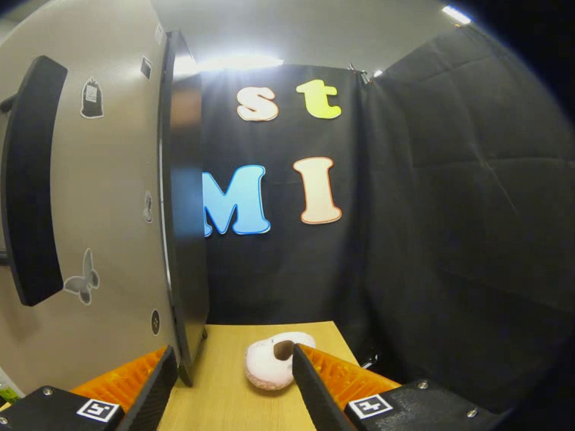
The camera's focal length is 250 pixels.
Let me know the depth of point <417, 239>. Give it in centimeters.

Somewhere near 23.3 centimeters.

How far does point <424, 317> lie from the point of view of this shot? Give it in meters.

0.204 meters from the camera.

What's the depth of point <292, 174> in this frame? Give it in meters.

Looks like 0.301 meters.

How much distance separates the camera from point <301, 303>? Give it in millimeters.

292 millimeters from the camera.

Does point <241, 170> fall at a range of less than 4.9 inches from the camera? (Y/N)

N

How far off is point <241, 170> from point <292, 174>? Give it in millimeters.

I'd say 64 millimeters.

